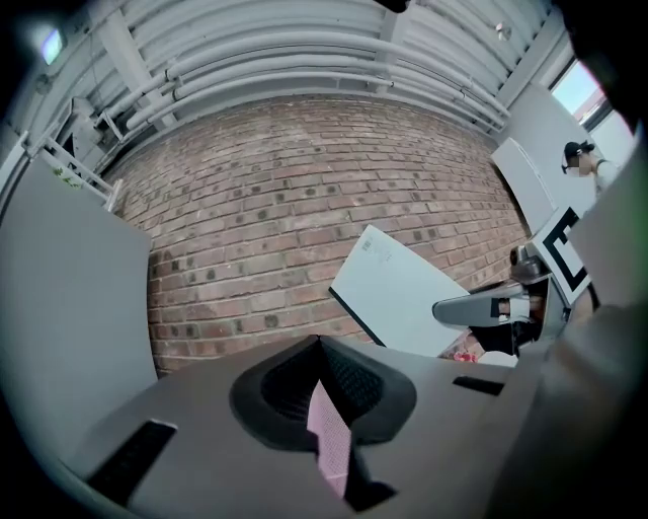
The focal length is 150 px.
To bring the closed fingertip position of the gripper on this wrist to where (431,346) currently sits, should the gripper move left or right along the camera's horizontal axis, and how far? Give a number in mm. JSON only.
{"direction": "right", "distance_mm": 132}

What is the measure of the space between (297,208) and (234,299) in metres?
0.367

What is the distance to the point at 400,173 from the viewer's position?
60.2cm

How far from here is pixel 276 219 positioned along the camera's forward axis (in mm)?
508

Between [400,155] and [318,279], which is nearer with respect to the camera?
[318,279]

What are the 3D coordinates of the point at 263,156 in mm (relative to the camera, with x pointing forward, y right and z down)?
(578, -260, -454)

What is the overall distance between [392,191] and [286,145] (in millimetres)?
520

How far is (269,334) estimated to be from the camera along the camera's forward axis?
1.352ft

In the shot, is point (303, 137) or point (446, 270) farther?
point (303, 137)

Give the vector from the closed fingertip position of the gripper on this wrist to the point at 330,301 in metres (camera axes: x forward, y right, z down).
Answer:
(0.338, 0.016, 0.074)

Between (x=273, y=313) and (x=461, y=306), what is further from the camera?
(x=273, y=313)

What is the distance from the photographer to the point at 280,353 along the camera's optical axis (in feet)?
0.240

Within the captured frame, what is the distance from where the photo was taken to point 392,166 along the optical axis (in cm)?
61.0

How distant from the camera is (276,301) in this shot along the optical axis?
437 mm

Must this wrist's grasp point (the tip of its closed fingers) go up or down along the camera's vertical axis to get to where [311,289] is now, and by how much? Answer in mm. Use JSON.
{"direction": "down", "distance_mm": 37}

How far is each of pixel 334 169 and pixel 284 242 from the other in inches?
14.65

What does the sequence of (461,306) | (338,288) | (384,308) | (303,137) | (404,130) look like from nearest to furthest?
1. (461,306)
2. (384,308)
3. (338,288)
4. (303,137)
5. (404,130)

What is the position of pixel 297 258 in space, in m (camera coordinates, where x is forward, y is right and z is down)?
(0.473, -0.079, -0.001)

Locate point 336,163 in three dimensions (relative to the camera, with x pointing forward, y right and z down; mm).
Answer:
(586, 60, -406)

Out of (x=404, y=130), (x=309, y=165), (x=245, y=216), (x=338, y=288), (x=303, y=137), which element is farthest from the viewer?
(x=404, y=130)

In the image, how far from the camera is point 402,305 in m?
0.192

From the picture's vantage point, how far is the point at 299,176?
21.89 inches

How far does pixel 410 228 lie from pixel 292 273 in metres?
0.464

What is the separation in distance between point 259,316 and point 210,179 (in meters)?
0.613

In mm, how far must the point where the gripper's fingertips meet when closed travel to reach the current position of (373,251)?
154

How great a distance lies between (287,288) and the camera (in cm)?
45.1

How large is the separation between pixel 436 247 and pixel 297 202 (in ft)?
1.855
